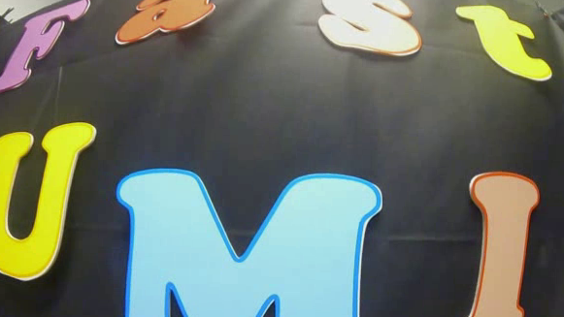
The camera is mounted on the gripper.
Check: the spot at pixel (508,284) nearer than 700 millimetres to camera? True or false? True.
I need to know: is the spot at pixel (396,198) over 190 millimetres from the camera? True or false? True.
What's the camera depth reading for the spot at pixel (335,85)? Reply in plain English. 449 millimetres or so.
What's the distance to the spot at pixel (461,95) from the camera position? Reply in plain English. About 443 millimetres from the camera.
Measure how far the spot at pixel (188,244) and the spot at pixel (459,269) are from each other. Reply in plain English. My estimate is 358 millimetres.
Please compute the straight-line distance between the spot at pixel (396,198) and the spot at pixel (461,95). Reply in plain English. It comes to 241 millimetres.
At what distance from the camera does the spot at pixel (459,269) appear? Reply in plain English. I'd say 345 millimetres.
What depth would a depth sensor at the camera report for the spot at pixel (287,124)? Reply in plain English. Looks like 424 millimetres.
